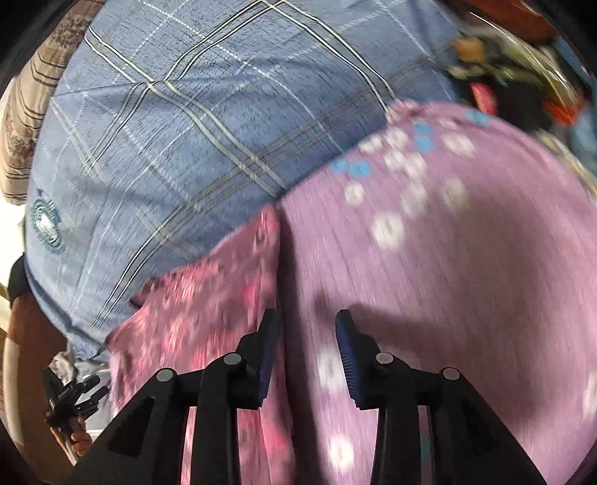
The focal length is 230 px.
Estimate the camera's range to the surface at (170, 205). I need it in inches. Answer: The surface at (170, 205) sits about 9.0 inches away.
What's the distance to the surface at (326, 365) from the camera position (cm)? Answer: Roughly 11.9 centimetres.
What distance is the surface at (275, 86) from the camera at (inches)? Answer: Roughly 6.5 inches.
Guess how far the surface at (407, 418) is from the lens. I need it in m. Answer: Its depth is about 0.049 metres.
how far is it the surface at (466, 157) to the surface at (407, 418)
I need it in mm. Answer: That's roughly 145 millimetres.
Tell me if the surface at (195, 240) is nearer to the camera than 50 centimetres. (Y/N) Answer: Y
